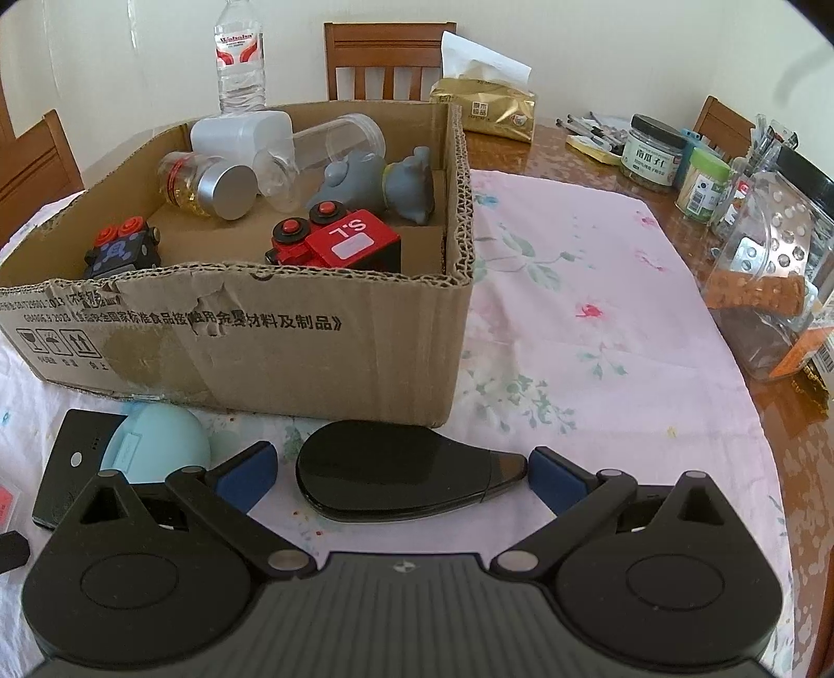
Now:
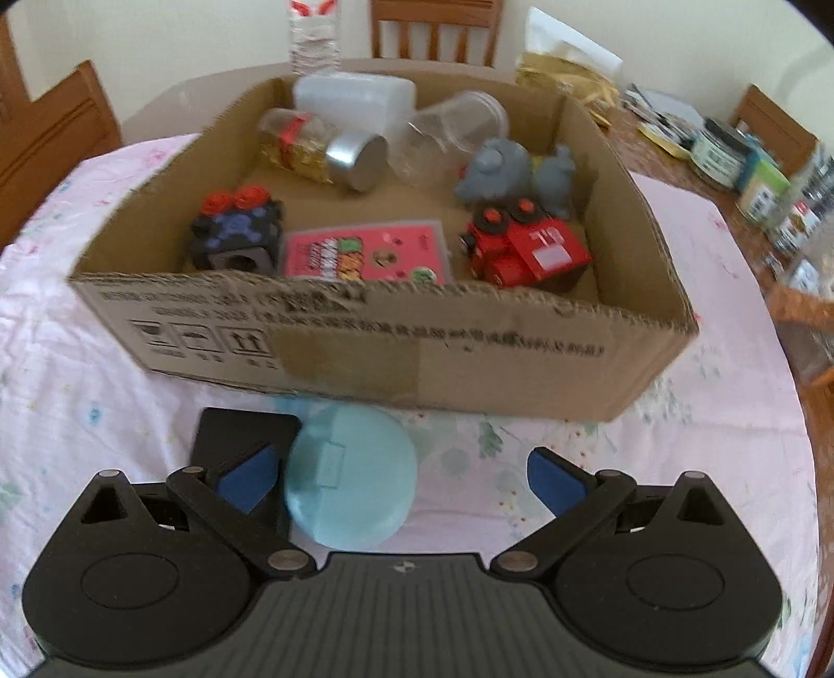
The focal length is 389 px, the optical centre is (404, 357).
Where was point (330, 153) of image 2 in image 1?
[200, 185]
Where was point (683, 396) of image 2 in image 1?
[563, 400]
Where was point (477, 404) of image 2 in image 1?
[268, 404]
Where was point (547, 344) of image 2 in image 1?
[274, 320]
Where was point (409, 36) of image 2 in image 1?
[365, 80]
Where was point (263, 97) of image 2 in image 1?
[170, 143]
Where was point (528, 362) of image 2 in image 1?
[273, 345]
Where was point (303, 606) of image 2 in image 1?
on the gripper
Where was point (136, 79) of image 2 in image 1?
[112, 128]
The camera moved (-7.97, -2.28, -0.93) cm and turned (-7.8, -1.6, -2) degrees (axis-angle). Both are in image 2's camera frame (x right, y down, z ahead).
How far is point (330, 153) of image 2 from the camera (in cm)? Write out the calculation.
Same point in image 1: (200, 185)
Lens distortion: too large to triangulate
Depth by eye ≈ 20.9 cm
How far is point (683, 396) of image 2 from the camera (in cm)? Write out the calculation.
Same point in image 1: (563, 400)
Lens distortion: too large to triangulate
Depth by eye ≈ 17.8 cm
